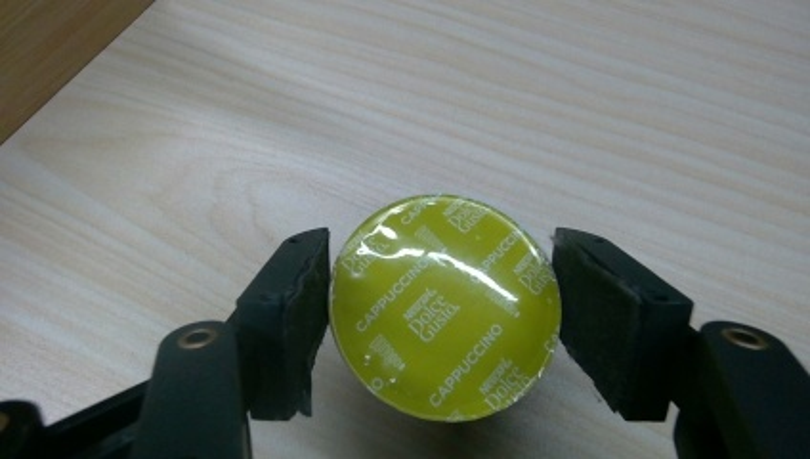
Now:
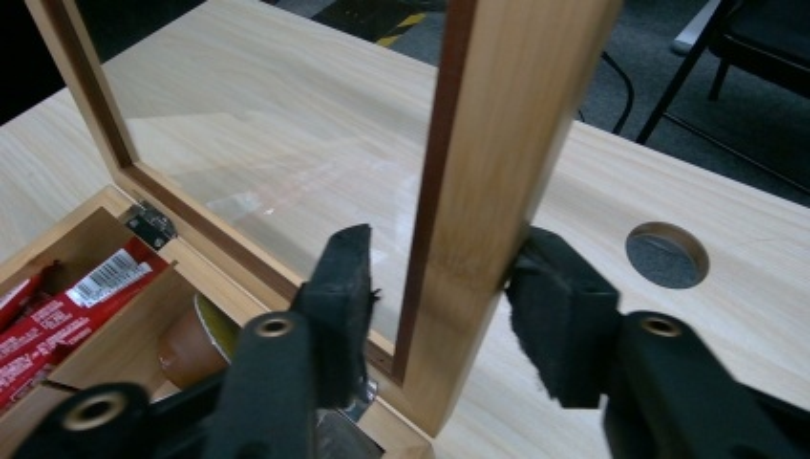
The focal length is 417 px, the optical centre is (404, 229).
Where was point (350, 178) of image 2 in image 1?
out of view
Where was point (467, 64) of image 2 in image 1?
moved
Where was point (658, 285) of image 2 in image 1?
out of view
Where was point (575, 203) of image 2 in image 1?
out of view
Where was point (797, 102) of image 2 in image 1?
out of view
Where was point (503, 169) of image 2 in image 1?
moved
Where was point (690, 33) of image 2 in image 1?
out of view
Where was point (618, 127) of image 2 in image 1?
out of view
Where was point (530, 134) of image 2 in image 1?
moved
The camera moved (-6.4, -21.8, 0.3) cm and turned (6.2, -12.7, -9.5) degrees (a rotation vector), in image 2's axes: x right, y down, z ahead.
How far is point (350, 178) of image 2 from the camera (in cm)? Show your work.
Match in image 1: out of view, so can't triangulate
Estimated depth ≈ 32.5 cm
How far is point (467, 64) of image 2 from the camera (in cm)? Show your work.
Match in image 1: it moved, so can't triangulate
Estimated depth ≈ 6.2 cm
